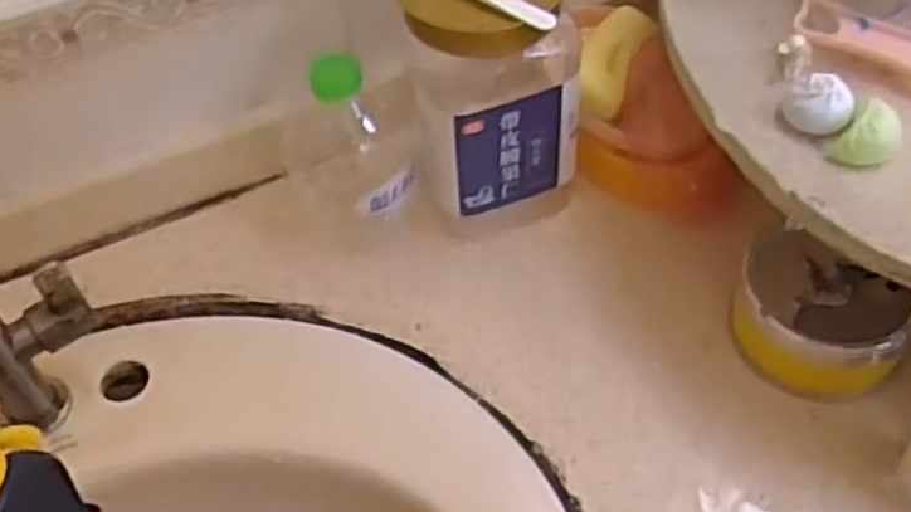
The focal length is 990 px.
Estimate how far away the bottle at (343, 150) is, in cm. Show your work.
Edges: (338, 52), (361, 248)
Actual size ≈ 12.7 cm
Size in pixels = √((361 − 338)² + (248 − 52)²) = 197 px
Depth = focal length × actual size ÷ size in pixels = 990 × 12.7 ÷ 197 = 63.8 cm
